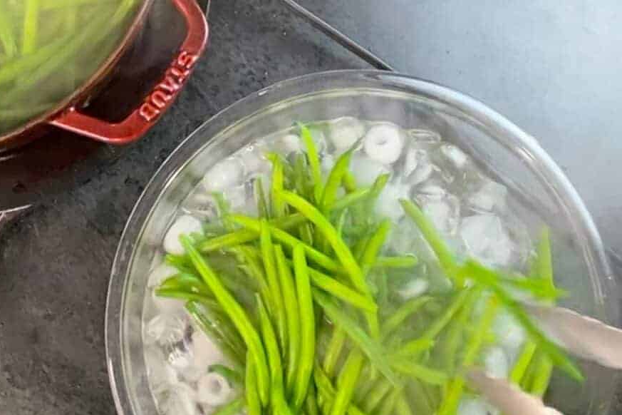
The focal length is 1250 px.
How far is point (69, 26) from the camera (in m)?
0.681
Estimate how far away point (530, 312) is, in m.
0.640
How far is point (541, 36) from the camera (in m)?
0.741
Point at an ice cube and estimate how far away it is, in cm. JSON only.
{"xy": [486, 239], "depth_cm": 69.2}
